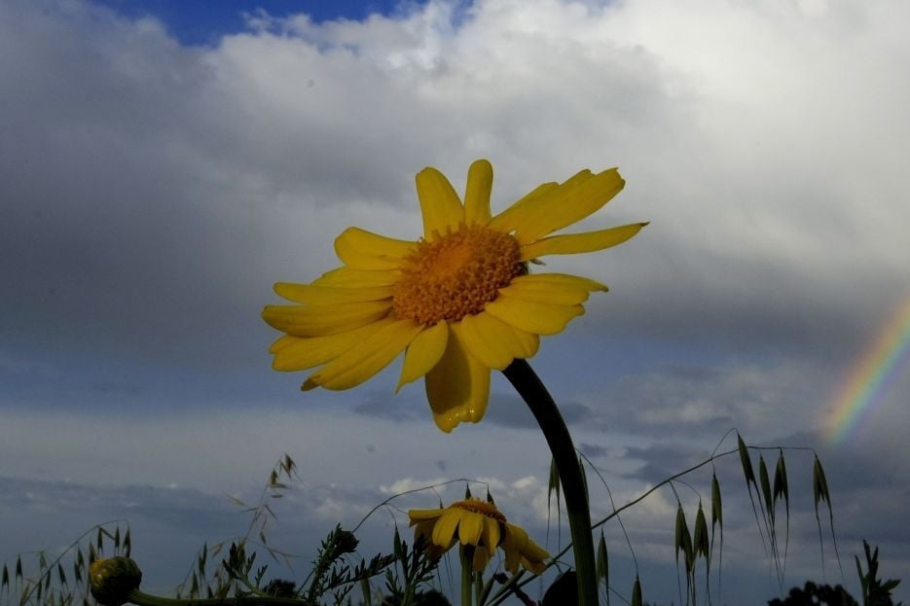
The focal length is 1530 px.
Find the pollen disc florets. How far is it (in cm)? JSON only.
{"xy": [455, 274], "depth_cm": 18.7}
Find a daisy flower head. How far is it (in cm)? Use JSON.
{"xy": [448, 290], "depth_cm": 18.6}
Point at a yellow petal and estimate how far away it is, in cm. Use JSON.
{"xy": [560, 205], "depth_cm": 19.8}
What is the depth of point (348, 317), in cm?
19.2
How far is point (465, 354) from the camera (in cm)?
17.7
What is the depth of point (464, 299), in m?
0.18
